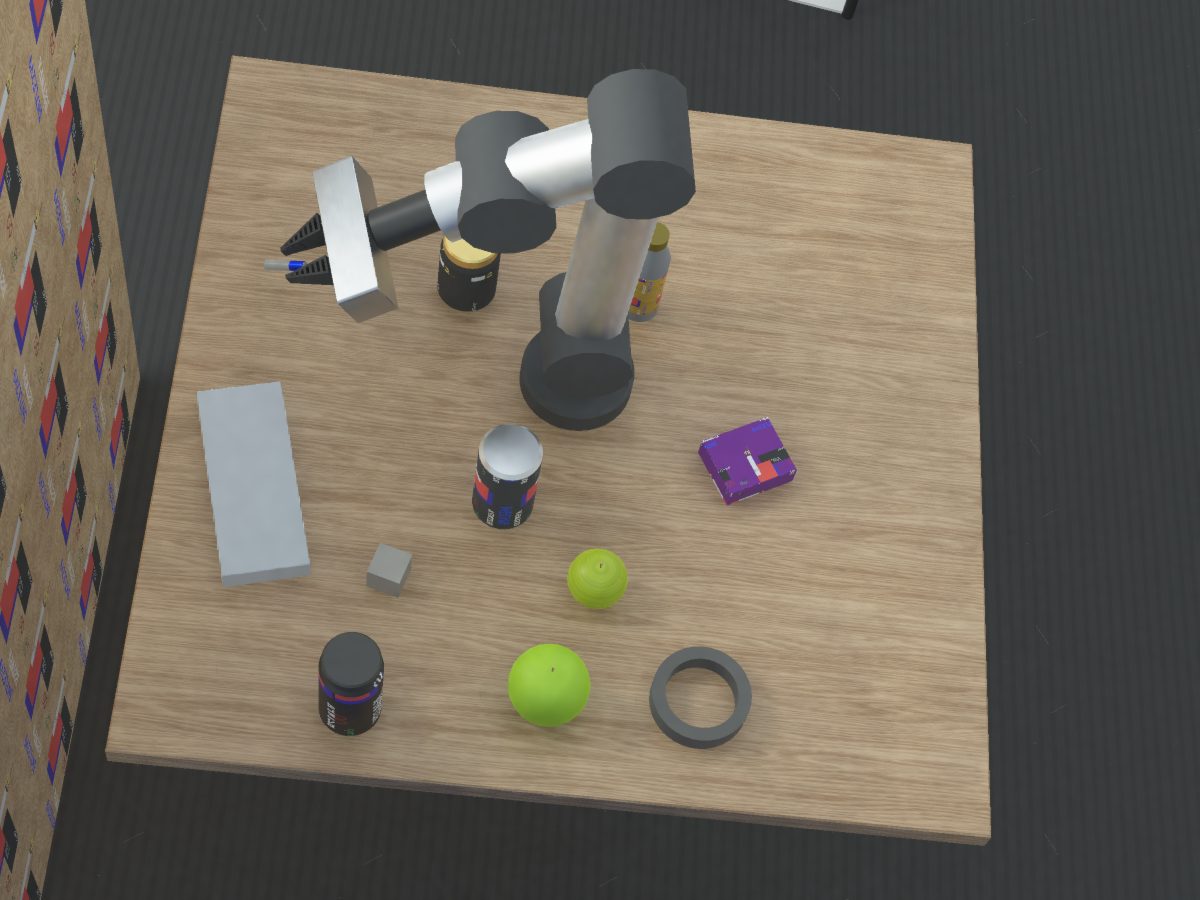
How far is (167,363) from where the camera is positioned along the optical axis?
328.0 centimetres

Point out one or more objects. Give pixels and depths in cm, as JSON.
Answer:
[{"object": "cube", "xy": [389, 570], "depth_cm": 222.1}, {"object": "box", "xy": [252, 484], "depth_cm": 225.8}]

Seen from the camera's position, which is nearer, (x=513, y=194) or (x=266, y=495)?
(x=513, y=194)

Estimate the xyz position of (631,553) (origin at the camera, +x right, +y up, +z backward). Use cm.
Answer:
(3.4, -11.1, -230.2)

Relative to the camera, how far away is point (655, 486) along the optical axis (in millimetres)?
2344

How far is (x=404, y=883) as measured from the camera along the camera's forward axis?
9.645ft

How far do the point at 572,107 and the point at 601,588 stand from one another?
65.6 cm

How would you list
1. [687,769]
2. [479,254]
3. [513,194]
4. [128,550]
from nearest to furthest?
[513,194], [687,769], [479,254], [128,550]

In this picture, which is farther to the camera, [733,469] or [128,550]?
[128,550]

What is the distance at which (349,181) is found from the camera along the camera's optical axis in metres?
2.13

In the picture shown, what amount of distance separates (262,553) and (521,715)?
0.32 metres

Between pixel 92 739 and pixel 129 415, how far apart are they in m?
0.50

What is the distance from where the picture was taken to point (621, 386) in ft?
7.55

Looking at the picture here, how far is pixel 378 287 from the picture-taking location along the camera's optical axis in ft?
6.82

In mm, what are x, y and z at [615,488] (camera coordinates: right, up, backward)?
(17, -42, -2337)

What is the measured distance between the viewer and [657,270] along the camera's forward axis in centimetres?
235.3

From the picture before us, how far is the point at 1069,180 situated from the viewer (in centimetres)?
364.4

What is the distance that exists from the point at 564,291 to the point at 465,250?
0.562ft
